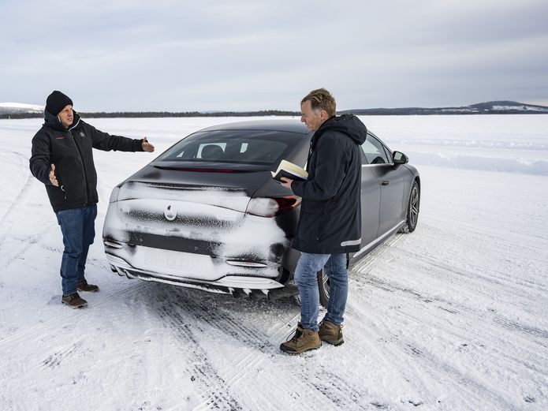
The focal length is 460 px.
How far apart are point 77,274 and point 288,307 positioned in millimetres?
1876

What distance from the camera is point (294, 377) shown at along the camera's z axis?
8.96 feet

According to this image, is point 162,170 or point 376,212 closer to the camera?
point 162,170

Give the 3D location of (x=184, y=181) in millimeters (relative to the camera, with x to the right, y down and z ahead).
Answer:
(-643, -169, 3251)

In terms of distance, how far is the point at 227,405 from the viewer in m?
2.43

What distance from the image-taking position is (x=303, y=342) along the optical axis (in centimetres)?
301

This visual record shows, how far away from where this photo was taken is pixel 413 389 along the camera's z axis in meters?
2.61

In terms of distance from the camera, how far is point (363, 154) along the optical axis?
441 centimetres

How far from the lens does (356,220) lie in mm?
2946

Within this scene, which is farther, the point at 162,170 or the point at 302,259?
the point at 162,170

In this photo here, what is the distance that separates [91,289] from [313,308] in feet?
7.08

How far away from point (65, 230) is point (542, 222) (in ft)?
19.6

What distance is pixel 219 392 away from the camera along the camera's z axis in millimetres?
2545

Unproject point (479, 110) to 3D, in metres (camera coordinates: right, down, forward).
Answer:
(35.33, -16.38, 79.10)

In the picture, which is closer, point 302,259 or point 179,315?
point 302,259

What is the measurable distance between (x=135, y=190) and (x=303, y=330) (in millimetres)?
1597

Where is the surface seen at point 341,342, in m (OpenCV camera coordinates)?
(0.46, 0.94, 3.13)

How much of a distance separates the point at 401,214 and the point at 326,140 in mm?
2953

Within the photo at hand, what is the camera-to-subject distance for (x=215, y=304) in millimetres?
3809

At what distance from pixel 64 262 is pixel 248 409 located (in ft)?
7.12

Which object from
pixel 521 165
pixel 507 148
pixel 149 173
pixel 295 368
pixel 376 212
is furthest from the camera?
pixel 507 148

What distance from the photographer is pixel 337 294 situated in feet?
10.3

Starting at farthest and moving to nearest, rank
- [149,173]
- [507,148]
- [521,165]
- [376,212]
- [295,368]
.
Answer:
[507,148]
[521,165]
[376,212]
[149,173]
[295,368]
